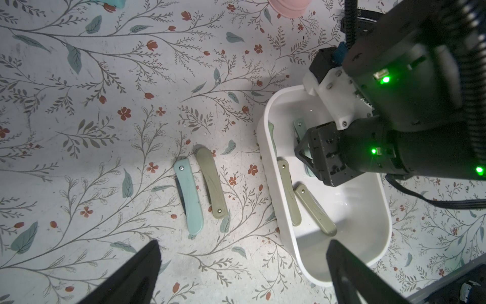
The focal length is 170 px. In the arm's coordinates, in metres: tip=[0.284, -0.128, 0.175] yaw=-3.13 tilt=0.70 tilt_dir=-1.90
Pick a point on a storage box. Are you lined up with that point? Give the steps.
Storage box: at (355, 210)
Spot straight below the gripper: (213, 209)
Offset right in the image: about 0.244 m
Offset up in the image: about -0.009 m
Image right, in the arm's axes = (cos(yaw), sin(yaw)) = (cos(-3.13), sin(-3.13)) = (-1.000, -0.012)
Image up, in the arm's axes = (-sin(yaw), cos(yaw)) = (0.012, -1.000)
Move = offset right * image right + offset up * image up = 0.244 * (-1.000, -0.012) + (-0.009) * (0.012, -1.000) = (-0.244, 0.006) m
New position = tip + move = (0.284, -0.128) + (-0.244, 0.006) = (0.040, -0.122) m
Length of the move = sqrt((-0.244)^2 + 0.006^2) = 0.244 m
Lined up (within 0.02 m)? 0.244 >= 0.02, so no
